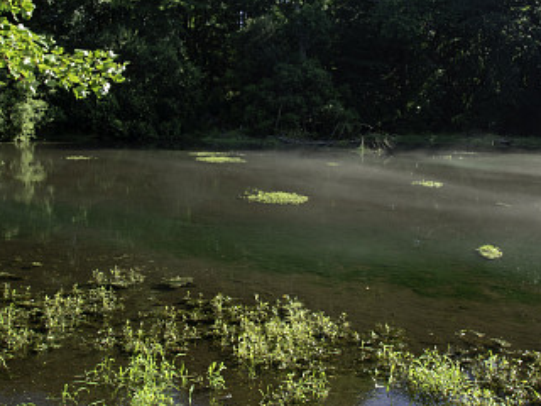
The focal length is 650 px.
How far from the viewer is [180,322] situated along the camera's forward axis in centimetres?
1004

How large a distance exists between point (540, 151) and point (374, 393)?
34.0 metres

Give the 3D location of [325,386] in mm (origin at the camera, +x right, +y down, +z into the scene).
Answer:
(648, 2142, 8055)

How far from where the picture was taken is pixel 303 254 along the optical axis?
46.9 feet

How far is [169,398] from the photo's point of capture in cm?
755

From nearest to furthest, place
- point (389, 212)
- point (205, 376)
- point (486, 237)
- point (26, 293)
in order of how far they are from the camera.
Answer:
point (205, 376) < point (26, 293) < point (486, 237) < point (389, 212)

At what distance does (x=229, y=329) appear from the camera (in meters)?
9.75

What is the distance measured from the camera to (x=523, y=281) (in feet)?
41.9

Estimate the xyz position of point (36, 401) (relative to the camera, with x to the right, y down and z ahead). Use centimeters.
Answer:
(-259, 216, 745)

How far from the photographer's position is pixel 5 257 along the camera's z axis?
43.7 ft

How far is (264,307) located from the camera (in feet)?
35.1

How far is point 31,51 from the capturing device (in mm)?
3974

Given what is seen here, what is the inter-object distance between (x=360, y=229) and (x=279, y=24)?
28331mm

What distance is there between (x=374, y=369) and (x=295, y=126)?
110 feet

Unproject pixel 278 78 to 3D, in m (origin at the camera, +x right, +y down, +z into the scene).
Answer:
(0.48, -8.11, 41.56)

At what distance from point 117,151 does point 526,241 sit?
25144 millimetres

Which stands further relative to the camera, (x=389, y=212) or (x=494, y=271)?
(x=389, y=212)

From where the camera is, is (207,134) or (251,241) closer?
(251,241)

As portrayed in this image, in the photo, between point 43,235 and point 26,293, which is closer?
point 26,293

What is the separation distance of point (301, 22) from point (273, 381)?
37.3 meters

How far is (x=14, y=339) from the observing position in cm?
905

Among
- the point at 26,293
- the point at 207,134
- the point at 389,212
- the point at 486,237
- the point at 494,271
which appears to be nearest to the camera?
the point at 26,293

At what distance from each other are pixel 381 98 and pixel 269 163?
17.9 metres
